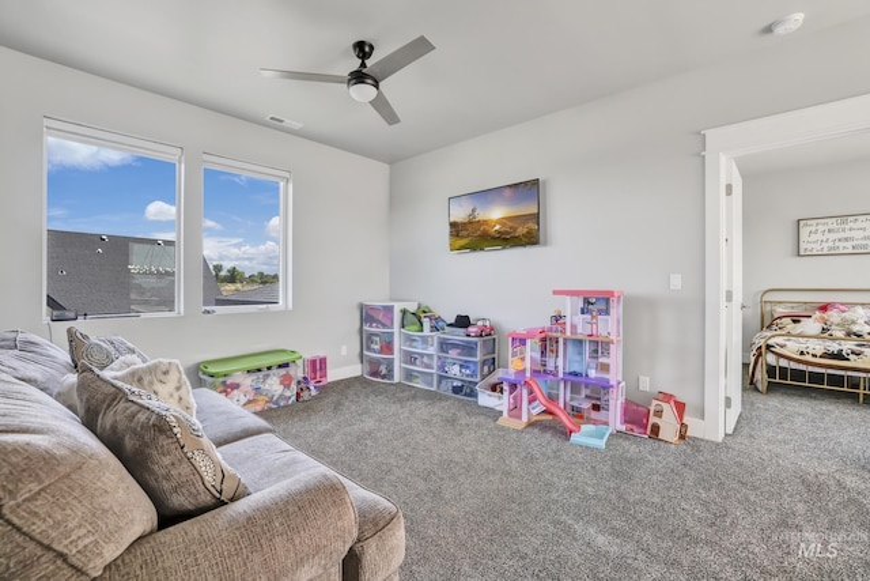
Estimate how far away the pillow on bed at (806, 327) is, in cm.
403.1
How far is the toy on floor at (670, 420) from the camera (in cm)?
266.6
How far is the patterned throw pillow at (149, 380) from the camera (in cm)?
138.3
